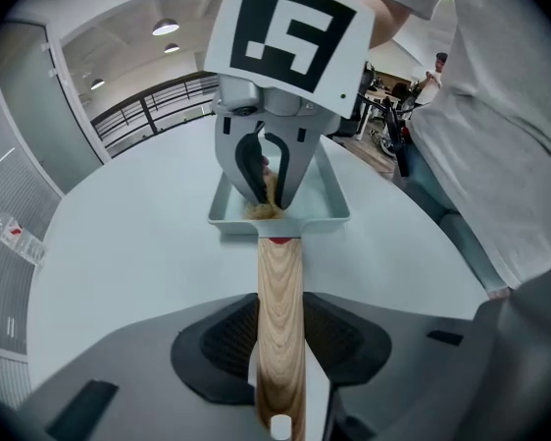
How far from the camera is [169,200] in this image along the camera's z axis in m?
0.23

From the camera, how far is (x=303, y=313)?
96 millimetres

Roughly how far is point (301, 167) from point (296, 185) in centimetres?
1.9

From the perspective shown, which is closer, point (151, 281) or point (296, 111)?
point (296, 111)

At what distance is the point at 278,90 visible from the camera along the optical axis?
7.5 centimetres

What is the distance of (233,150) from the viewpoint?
4.56 inches

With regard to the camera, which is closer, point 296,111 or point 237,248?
point 296,111

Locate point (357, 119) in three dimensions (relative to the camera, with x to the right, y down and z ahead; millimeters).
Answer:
(703, -882, 1032)

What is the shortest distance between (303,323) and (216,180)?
0.823ft

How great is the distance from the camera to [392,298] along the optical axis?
13.3 centimetres

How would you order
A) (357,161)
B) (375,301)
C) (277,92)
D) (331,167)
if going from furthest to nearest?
(357,161)
(331,167)
(375,301)
(277,92)

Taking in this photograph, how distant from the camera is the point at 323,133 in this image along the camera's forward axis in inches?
3.93

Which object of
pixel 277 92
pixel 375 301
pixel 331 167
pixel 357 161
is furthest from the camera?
pixel 357 161

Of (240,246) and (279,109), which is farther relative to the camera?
(240,246)

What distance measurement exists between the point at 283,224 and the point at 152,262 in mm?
186

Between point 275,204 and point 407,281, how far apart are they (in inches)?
7.65

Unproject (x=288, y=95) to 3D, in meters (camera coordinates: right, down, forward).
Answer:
(0.008, -0.080, 0.078)

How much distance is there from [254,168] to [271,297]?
0.396 feet

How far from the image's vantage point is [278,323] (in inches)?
3.65

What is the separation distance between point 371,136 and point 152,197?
2872mm

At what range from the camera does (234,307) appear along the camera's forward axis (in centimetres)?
7.5

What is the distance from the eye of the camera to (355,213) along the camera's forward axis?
20.6 centimetres

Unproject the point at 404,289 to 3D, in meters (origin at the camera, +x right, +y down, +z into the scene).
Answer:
(0.159, 0.085, 0.136)
